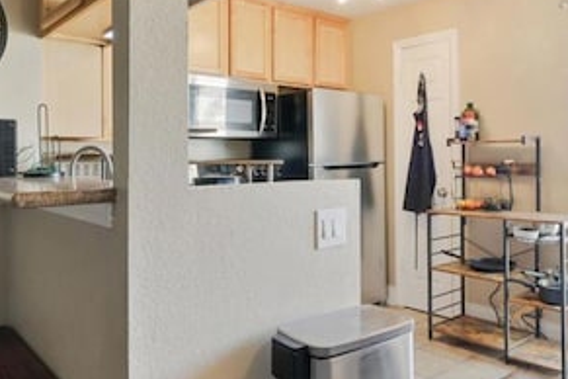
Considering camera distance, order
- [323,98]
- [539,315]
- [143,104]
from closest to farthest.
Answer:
1. [143,104]
2. [539,315]
3. [323,98]

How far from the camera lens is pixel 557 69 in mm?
2973

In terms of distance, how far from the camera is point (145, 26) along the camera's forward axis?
1389mm

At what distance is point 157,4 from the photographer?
141cm

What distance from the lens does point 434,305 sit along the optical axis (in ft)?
12.5

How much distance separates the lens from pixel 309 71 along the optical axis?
13.5ft

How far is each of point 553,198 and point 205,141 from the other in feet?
8.08

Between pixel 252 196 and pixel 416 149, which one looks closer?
pixel 252 196

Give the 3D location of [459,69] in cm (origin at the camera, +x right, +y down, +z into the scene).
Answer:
(130, -88, 355)

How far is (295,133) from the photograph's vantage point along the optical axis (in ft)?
12.6

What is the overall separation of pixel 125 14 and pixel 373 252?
10.0 ft

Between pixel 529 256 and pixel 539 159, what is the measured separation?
656 mm

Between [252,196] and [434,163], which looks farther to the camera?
[434,163]

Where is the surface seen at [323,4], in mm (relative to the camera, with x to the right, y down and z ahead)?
(334, -1475, 3996)

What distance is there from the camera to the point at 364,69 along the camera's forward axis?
428 centimetres

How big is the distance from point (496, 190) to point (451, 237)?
21.0 inches

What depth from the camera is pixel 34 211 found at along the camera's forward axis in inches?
81.3

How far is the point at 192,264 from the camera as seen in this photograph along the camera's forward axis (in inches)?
58.3

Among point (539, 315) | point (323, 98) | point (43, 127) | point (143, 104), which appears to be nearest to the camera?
point (143, 104)

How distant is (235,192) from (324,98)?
239 centimetres

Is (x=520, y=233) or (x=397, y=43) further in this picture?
(x=397, y=43)

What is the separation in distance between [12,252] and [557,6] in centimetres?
325

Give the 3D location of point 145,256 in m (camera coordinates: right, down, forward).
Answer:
(-0.35, 0.17, 1.40)
